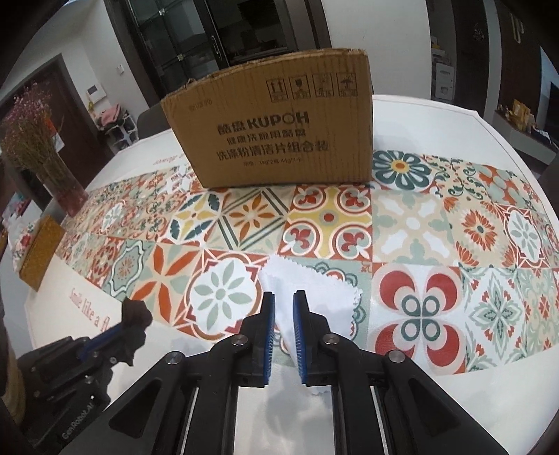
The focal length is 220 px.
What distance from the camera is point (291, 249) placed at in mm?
209

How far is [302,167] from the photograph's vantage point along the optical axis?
0.774ft

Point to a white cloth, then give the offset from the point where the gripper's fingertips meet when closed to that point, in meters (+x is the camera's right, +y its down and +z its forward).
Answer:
(307,280), offset (0.021, -0.002, 0.055)

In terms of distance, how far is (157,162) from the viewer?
459 millimetres

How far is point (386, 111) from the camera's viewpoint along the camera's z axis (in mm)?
360

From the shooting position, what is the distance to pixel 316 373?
65 millimetres

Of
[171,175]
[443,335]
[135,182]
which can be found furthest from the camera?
[135,182]

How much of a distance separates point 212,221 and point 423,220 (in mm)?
246

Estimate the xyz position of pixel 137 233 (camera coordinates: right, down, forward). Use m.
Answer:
(-0.236, -0.012, 0.293)

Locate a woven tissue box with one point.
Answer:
[38, 252]

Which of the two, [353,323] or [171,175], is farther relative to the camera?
[171,175]

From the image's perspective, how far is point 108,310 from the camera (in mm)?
216

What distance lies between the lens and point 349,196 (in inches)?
9.17

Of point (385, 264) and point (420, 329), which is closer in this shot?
point (420, 329)

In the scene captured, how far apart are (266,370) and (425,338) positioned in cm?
13.7

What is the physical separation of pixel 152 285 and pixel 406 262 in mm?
278

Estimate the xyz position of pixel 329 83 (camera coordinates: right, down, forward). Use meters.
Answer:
(0.041, -0.137, 0.149)

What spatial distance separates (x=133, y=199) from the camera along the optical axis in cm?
37.8

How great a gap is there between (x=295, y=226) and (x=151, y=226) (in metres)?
0.23
